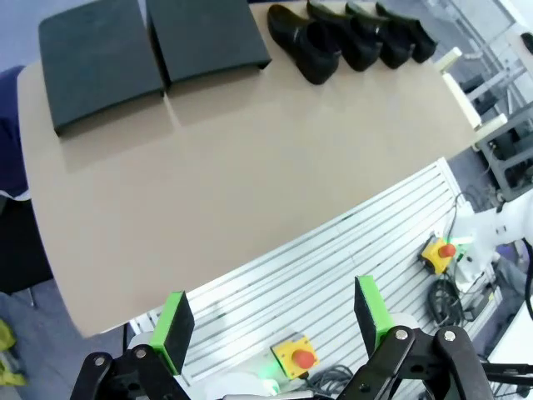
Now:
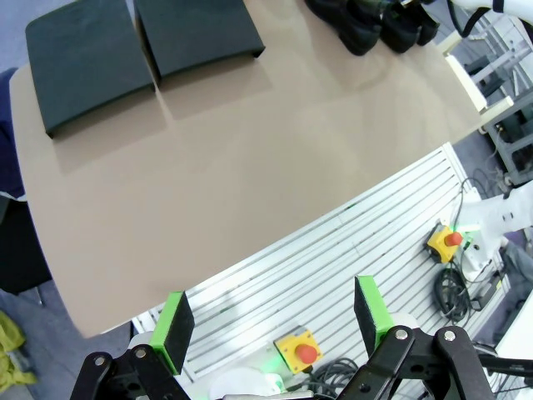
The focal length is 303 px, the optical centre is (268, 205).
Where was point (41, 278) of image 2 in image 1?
[39, 278]
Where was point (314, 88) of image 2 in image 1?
[316, 101]
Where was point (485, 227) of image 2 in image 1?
[479, 240]
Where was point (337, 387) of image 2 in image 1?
[332, 394]
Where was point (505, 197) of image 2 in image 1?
[498, 210]
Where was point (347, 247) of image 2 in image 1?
[344, 256]
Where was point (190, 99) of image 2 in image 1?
[197, 106]
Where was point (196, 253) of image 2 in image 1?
[199, 256]
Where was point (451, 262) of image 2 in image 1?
[445, 273]
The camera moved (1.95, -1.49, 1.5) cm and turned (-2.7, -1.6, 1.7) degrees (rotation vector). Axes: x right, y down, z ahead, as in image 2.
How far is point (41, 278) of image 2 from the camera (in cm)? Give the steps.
Same point in image 1: (39, 278)
Lens distortion: too large to triangulate
Depth by eye ≈ 83.2 cm
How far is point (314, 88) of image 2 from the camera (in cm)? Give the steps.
Same point in image 1: (316, 101)
Lens distortion: too large to triangulate
Depth by eye ≈ 62.8 cm
